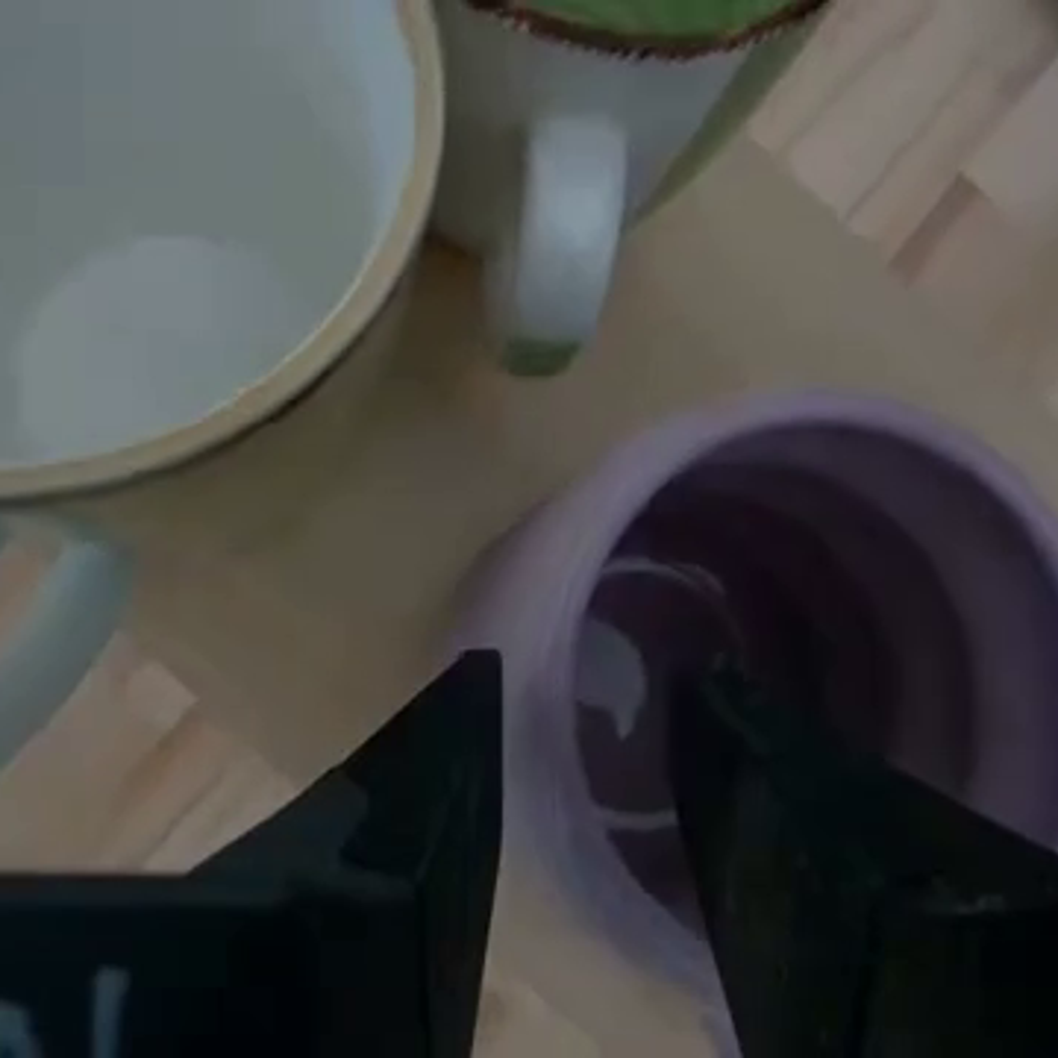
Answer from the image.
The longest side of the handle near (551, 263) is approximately 0.04 metres.
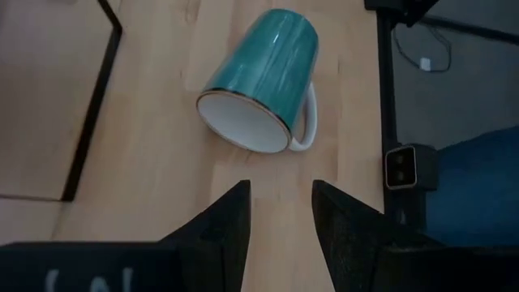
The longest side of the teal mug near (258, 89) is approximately 0.13 metres.
